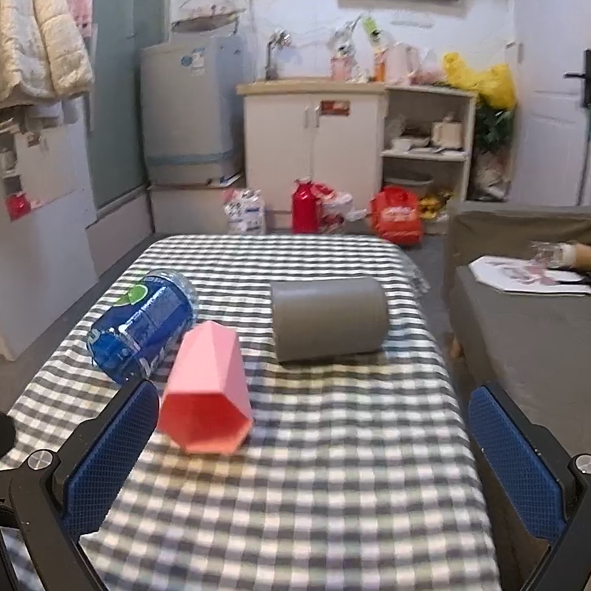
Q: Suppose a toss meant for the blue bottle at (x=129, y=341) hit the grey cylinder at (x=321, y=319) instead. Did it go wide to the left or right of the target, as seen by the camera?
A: right
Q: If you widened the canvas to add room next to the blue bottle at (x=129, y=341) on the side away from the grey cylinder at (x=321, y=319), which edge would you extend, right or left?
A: left
